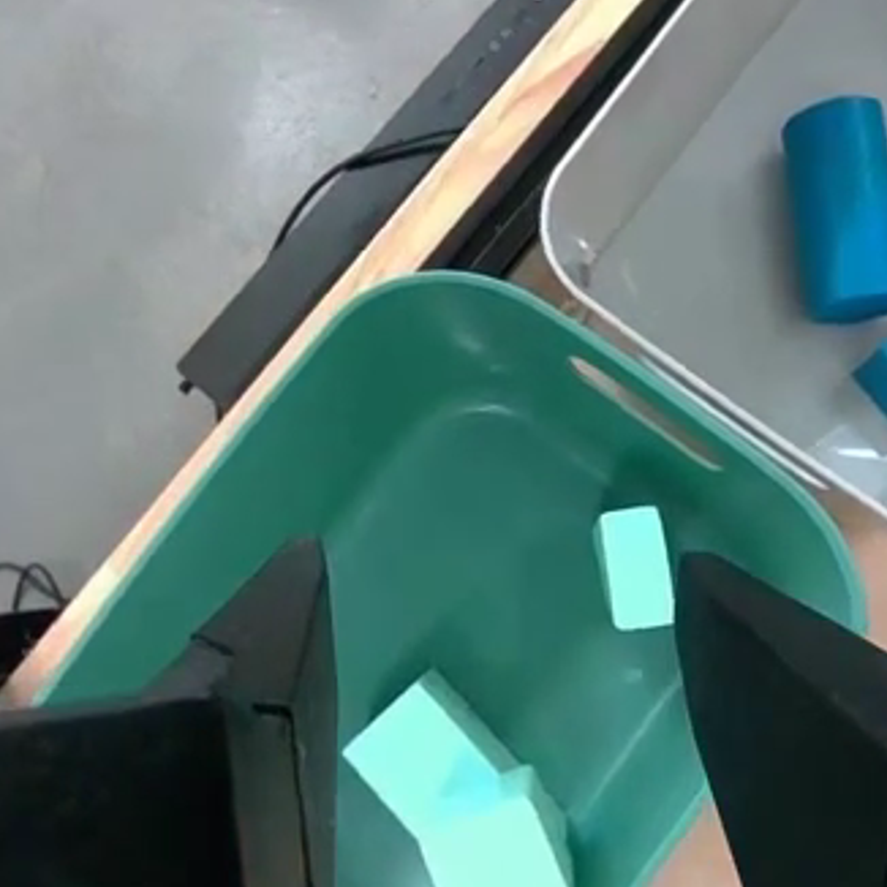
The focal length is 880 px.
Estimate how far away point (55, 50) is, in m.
1.307
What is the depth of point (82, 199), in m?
1.269
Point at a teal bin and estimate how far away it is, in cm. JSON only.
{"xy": [463, 425], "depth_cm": 28.5}
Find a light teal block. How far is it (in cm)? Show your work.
Location: (632, 529)
Edge pixels: (624, 508), (646, 626)
Span in the image = sqrt((646 - 624)**2 + (626 - 508)**2) = 120 px
Physical span ~ 2.9 cm
Depth = focal length * physical span / span in the image = 880 * 2.9 / 120 = 21.3 cm
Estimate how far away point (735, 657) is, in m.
0.085
